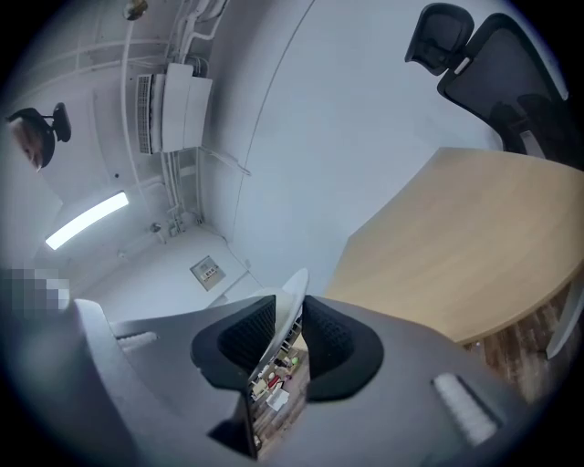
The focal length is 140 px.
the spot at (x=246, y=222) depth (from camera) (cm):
196.1
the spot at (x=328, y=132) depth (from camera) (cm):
88.6
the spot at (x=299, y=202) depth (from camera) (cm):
132.4
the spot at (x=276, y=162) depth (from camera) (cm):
125.1
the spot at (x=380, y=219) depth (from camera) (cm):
80.0
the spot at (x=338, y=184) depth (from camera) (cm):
103.4
